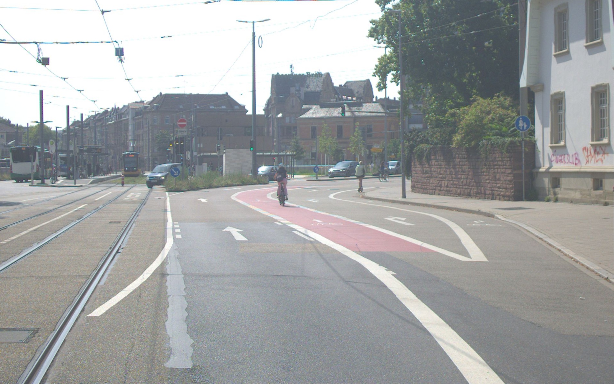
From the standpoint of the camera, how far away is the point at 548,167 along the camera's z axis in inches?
1610

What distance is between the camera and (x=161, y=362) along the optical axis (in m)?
8.22

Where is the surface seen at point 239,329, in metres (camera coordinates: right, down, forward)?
(-0.59, 1.28, 9.96)

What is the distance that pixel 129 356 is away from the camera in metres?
8.45

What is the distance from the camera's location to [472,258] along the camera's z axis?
18335mm

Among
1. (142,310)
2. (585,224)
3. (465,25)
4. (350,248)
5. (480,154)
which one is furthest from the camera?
(465,25)

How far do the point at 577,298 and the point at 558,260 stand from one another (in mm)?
5203

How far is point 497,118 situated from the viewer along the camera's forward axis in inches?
1818

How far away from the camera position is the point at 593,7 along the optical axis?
121ft

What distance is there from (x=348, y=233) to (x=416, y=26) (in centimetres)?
3361

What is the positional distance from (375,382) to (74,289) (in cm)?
596

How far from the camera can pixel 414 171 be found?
165 feet

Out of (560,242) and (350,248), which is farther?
(560,242)

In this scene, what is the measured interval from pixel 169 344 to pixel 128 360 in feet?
2.50

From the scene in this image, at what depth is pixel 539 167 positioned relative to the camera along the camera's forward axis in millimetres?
41584

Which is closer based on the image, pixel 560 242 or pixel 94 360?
pixel 94 360

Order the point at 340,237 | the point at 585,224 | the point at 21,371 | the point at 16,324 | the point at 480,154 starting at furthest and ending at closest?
the point at 480,154, the point at 585,224, the point at 340,237, the point at 16,324, the point at 21,371

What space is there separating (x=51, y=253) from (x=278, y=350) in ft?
31.8

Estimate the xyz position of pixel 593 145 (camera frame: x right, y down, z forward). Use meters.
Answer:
(9.73, -1.42, 36.93)

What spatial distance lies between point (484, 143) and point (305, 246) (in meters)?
28.0

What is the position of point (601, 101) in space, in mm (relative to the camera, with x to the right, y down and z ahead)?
(9791, -2828, 36177)

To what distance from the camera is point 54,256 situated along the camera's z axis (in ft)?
56.0

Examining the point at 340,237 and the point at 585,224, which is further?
the point at 585,224
